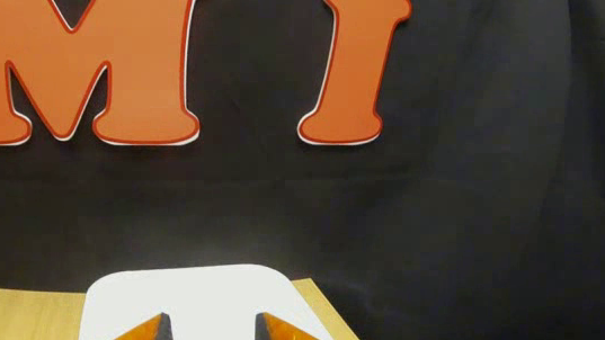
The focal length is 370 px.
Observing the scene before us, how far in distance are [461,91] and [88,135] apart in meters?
0.676

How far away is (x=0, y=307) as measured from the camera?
0.427m

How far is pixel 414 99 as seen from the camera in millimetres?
624

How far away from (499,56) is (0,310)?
1.128m

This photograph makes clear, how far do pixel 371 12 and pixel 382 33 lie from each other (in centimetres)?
4.2

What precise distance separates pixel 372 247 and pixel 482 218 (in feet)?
0.816

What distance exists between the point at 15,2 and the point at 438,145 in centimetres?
76.9

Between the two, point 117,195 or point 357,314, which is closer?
point 117,195

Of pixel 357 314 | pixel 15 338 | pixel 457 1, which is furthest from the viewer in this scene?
pixel 357 314

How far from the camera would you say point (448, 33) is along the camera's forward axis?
0.598 m

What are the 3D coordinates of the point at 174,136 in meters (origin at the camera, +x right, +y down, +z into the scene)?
(-0.175, -0.052, 0.471)

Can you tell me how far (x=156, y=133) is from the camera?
458 mm

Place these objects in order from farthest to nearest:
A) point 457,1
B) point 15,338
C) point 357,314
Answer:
point 357,314 → point 457,1 → point 15,338

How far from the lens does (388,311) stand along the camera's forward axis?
74.9 centimetres

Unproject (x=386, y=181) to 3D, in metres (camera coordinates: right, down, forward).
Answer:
(0.165, 0.026, 0.687)

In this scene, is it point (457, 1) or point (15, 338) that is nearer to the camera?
point (15, 338)

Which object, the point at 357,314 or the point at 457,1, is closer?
the point at 457,1

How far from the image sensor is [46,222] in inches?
17.73

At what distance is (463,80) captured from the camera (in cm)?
66.2

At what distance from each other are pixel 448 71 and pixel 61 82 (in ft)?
2.141

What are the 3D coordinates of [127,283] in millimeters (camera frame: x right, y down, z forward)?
(-157, 123, 292)

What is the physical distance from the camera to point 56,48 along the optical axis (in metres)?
0.346

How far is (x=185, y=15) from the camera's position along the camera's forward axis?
1.316 feet
